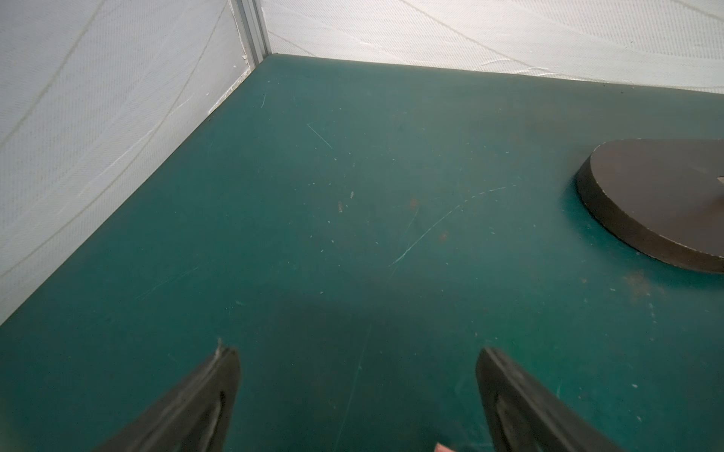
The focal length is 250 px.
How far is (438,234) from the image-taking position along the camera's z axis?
0.197 meters

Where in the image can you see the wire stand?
[661, 200]

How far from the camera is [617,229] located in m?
0.186

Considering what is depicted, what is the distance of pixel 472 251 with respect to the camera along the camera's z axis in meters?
0.188

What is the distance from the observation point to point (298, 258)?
0.188 meters

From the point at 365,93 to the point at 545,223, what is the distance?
24.2 cm

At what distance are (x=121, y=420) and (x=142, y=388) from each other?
0.046 ft

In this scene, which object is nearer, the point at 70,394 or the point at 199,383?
the point at 199,383

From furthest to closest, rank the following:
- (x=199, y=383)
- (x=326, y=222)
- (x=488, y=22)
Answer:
(x=488, y=22), (x=326, y=222), (x=199, y=383)

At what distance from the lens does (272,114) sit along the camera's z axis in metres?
0.303

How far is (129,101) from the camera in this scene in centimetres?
26.3

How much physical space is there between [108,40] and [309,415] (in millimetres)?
348

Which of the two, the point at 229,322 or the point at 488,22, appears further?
the point at 488,22

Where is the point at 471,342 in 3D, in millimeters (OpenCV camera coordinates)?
(68, 70, 152)

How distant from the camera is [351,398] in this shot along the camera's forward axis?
0.137 meters

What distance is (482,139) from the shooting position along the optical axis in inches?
10.47

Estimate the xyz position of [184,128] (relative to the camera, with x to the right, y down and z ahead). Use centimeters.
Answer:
(-22.0, -10.8, 32.0)

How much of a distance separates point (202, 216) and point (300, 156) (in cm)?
10.2
